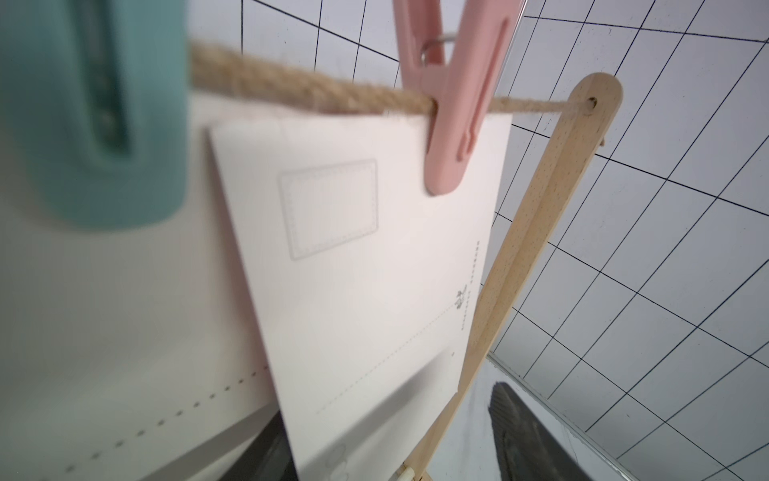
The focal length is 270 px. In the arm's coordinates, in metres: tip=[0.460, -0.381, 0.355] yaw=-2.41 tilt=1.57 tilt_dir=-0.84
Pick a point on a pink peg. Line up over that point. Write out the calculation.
Pink peg: pixel (454, 125)
Spot straight below the gripper: (396, 393)
Error right in the image ~ -0.009 m (measured parallel to the ground, though from here the point appears right of the landing spot)
Error up in the image ~ 0.005 m
Image right, in the arm's axes = (cos(yaw), sin(yaw)) = (cos(-2.41), sin(-2.41)) = (-0.744, -0.668)
Image up, in the arm's axes = (-sin(yaw), cos(yaw)) = (0.668, -0.744)
Move = error right * image right + error up * image up = -0.009 * (-0.744, -0.668) + 0.005 * (0.668, -0.744) = (0.010, 0.002) m
Target = tip + move = (0.460, -0.381) + (0.010, 0.002) = (0.470, -0.379) m
Length of the move = sqrt(0.010**2 + 0.002**2) = 0.010 m
Lined up before the move (within 0.02 m)? 0.010 < 0.02, so yes
